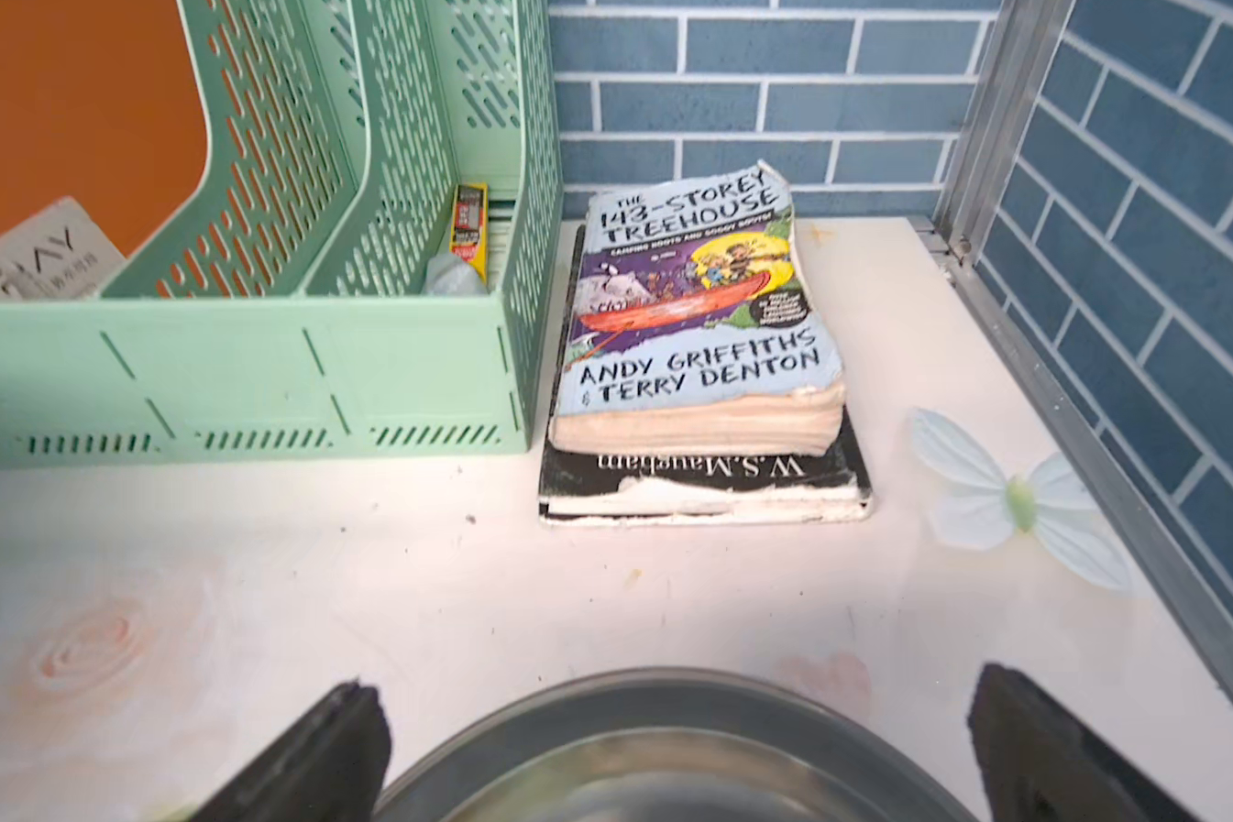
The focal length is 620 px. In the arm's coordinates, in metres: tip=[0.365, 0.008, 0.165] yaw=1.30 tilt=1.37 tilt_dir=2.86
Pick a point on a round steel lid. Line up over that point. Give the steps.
Round steel lid: at (659, 786)
Where the gripper would land: below the image
Gap right in the image ≈ 0.001 m
Gap up in the image ≈ 0.035 m
Image right, in the arm's axes = (cos(yaw), sin(yaw)) = (cos(1.30), sin(1.30)) = (0.267, 0.964)
Image up, in the arm's axes = (-sin(yaw), cos(yaw)) = (-0.964, 0.267)
Move = gap right × image right + gap up × image up = 0.001 × (0.267, 0.964) + 0.035 × (-0.964, 0.267) = (-0.033, 0.010) m
Target = tip + move = (0.365, 0.008) + (-0.033, 0.010) = (0.332, 0.018) m
Length of the move = √((-0.033)² + 0.010²) = 0.034 m
Lined up already (within 0.02 m)? 0.034 ≥ 0.02, so no
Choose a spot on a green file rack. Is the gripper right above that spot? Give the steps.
Green file rack: at (155, 388)
Where the gripper would land: below the image
Gap right in the image ≈ -0.237 m
Gap up in the image ≈ 0.172 m
Image right, in the arm's axes = (cos(yaw), sin(yaw)) = (cos(1.30), sin(1.30)) = (0.267, 0.964)
Image up, in the arm's axes = (-sin(yaw), cos(yaw)) = (-0.964, 0.267)
Move = gap right × image right + gap up × image up = -0.237 × (0.267, 0.964) + 0.172 × (-0.964, 0.267) = (-0.229, -0.183) m
Target = tip + move = (0.365, 0.008) + (-0.229, -0.183) = (0.136, -0.175) m
Length of the move = √((-0.229)² + (-0.183)²) = 0.293 m
Lined up (within 0.02 m)? 0.293 ≥ 0.02, so no
